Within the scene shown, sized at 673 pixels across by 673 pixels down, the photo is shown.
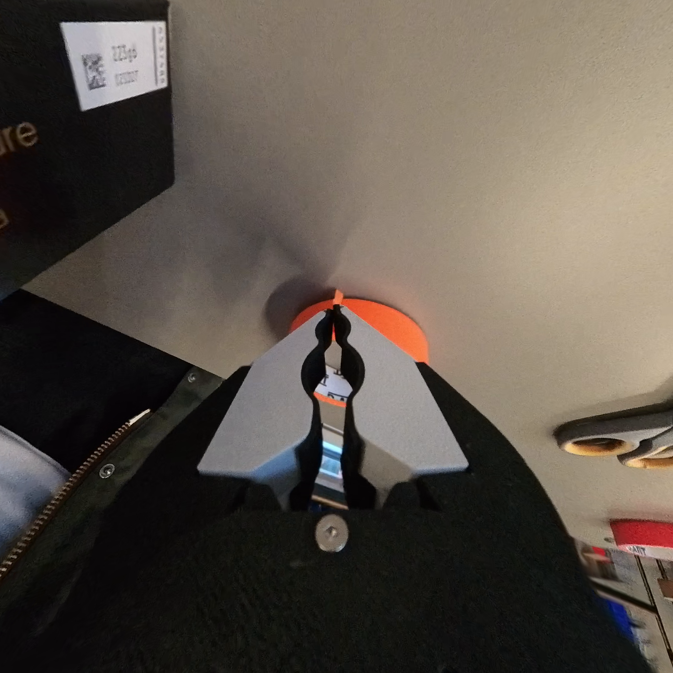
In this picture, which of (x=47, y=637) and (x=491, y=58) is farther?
(x=491, y=58)

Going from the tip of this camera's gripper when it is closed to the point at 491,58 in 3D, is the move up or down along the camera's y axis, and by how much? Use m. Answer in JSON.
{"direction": "up", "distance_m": 0.066}

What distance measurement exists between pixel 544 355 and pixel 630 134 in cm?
11.6

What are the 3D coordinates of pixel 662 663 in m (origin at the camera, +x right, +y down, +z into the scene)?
(2.751, 2.757, 2.385)

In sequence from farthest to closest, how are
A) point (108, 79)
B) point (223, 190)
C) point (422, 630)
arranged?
point (223, 190) > point (108, 79) > point (422, 630)

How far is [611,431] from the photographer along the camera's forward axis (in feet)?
0.652

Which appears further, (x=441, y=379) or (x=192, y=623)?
(x=441, y=379)

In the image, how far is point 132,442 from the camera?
0.287 meters

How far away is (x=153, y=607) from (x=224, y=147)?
0.138m

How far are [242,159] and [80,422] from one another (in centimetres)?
30.1

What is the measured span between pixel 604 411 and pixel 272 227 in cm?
25.3

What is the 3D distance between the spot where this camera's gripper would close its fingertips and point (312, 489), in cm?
19.7

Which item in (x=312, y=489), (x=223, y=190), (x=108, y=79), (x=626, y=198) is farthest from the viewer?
(x=312, y=489)

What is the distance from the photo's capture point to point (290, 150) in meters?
0.110

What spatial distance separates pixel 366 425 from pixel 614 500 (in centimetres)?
44.1

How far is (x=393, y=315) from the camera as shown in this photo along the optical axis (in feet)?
0.530

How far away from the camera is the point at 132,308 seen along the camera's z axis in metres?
0.220

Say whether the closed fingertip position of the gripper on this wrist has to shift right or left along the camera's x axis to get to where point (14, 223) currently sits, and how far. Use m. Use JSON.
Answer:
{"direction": "left", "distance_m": 0.076}

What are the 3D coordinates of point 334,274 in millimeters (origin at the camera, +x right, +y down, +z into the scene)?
(-1, -34, 154)

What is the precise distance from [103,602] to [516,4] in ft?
0.508

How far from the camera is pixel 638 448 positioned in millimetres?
212

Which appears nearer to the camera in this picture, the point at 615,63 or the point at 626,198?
the point at 615,63

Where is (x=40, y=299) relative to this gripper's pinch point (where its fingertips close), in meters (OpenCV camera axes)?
(-0.282, -0.023, 0.117)

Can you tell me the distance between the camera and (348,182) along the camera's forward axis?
0.115 metres

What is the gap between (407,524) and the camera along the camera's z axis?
0.168 ft

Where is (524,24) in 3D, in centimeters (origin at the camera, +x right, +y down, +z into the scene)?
(5.0, -8.3, 7.5)

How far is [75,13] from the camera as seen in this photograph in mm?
61
